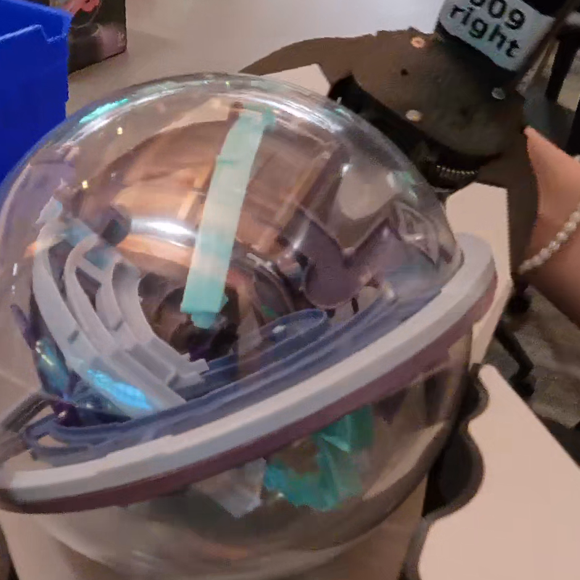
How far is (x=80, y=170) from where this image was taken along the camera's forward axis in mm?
117

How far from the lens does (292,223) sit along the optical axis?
4.47 inches

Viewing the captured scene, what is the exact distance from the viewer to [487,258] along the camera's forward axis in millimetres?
124

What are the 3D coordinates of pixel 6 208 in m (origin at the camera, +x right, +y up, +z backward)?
(-0.069, 0.019, -0.115)

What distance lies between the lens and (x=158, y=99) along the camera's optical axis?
0.427ft

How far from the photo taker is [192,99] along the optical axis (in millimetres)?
130

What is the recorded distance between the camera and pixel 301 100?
137 millimetres

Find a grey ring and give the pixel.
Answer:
(258,432)

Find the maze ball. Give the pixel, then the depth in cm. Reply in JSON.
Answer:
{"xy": [219, 317], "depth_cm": 10.0}

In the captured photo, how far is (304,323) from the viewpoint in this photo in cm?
10.2

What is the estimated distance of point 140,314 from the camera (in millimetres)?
98
